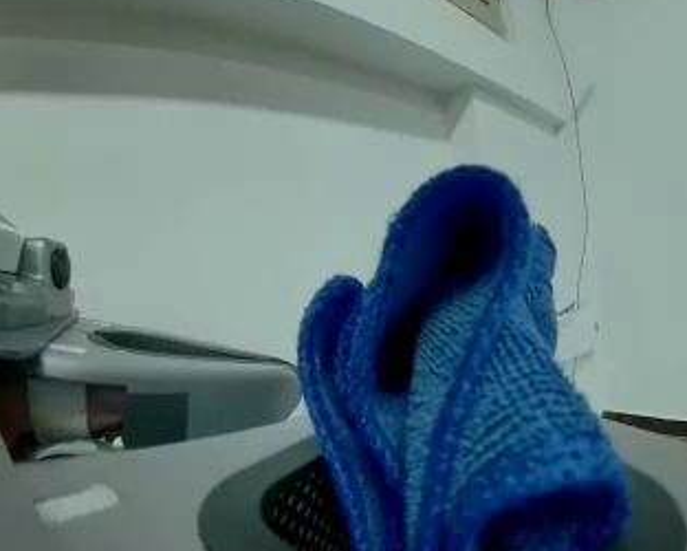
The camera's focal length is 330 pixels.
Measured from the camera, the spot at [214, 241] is 24 inches away.
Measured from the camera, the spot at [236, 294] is 25 inches away.
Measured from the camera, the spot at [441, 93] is 34 inches away.
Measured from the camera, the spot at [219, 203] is 24 inches away.
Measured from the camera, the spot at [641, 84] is 32 inches away.
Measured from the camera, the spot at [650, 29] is 28 inches away.
